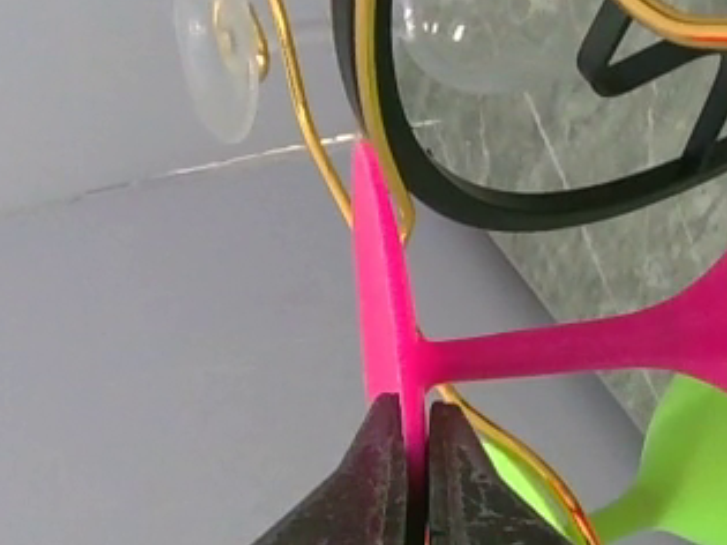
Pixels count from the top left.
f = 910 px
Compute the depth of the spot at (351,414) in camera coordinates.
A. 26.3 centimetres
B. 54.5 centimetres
B. 54.5 centimetres
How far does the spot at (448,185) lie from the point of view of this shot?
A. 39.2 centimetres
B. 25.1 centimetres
B. 25.1 centimetres
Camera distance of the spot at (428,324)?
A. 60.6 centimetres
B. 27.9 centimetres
A. 60.6 centimetres
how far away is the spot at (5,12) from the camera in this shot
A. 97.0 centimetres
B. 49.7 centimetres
B. 49.7 centimetres
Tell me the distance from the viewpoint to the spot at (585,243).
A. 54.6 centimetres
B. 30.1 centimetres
A. 54.6 centimetres
